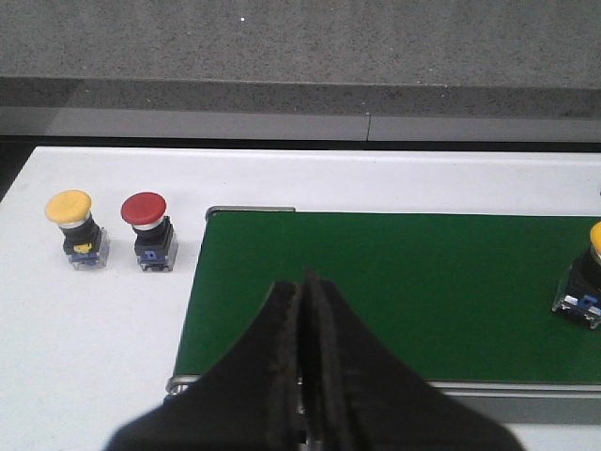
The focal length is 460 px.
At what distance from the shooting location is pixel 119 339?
395 millimetres

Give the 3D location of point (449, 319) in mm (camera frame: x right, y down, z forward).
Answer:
(107, 83, 335)

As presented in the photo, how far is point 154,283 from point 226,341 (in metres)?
0.144

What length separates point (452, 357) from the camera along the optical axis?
1.033ft

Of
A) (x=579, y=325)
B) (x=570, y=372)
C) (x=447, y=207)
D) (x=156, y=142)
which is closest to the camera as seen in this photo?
(x=570, y=372)

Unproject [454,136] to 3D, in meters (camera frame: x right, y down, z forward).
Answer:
(0.188, -0.083, 0.566)

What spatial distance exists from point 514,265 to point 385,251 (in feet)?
0.330

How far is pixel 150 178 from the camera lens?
536mm

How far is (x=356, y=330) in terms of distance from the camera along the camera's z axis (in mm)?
86

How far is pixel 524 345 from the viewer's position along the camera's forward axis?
32.1cm

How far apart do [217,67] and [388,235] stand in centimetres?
28.3

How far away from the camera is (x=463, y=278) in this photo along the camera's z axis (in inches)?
14.16

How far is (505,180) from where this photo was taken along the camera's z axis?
0.534 m

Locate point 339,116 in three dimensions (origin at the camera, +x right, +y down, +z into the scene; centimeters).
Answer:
(4.5, -10.3, 54.3)

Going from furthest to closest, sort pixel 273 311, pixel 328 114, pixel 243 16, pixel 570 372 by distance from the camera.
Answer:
pixel 243 16 → pixel 328 114 → pixel 570 372 → pixel 273 311

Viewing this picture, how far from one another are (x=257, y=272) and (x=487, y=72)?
1.152ft

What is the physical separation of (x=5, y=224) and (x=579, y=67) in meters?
0.650

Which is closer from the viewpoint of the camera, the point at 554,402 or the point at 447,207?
the point at 554,402

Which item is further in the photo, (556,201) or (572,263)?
(556,201)

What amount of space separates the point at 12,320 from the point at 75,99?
25.3 cm

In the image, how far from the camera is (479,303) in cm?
34.4

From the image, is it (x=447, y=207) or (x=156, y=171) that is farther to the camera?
(x=156, y=171)

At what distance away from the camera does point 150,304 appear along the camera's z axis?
42.0 centimetres
